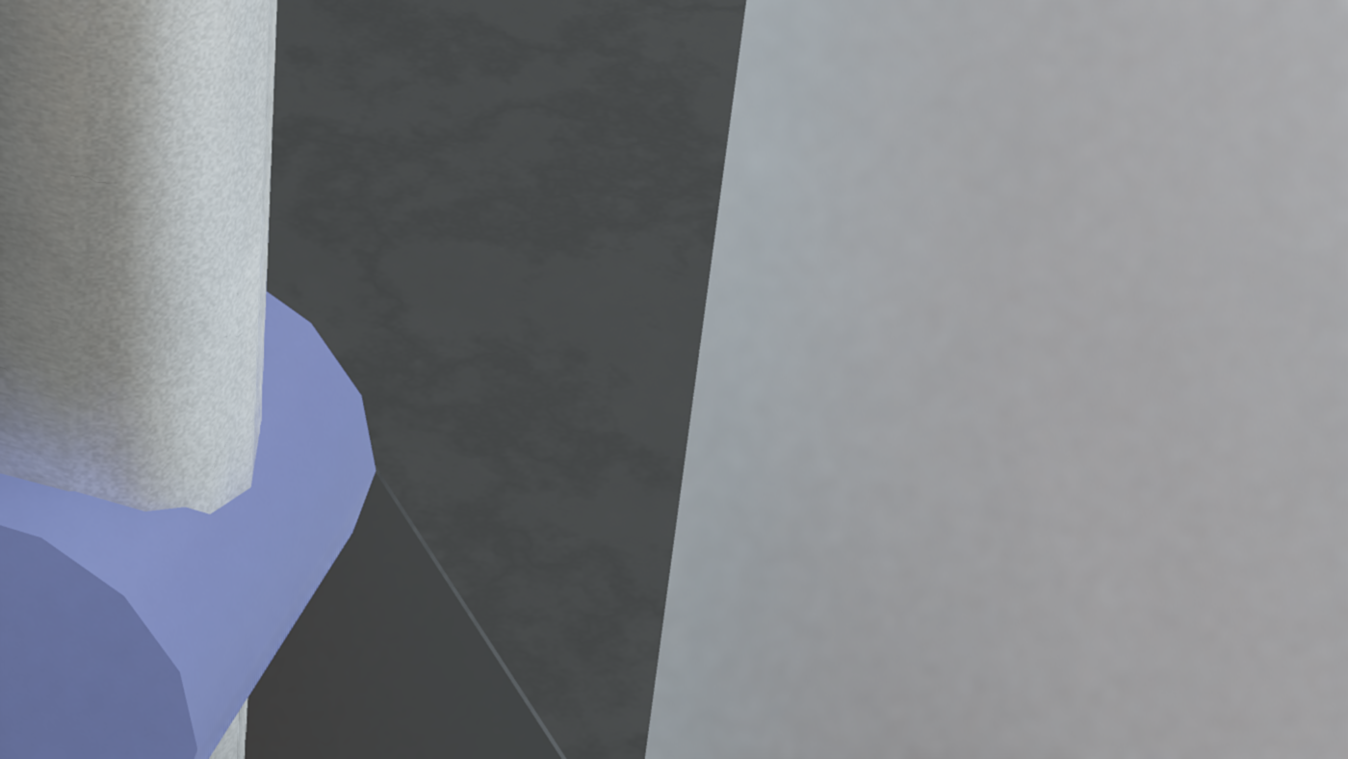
- What depth does the camera see the surface at (13, 291) at? [millimetres] Digits only.
= 692
- farther from camera: the surface at (1031, 531) than the surface at (643, 6)? (Y/N)
= N
- So how far away from us is the surface at (253, 737) in this picture? [millimetres] Digits only.
= 976
- From the camera, how far is the surface at (802, 39)? [millimetres] Digits only.
= 1166
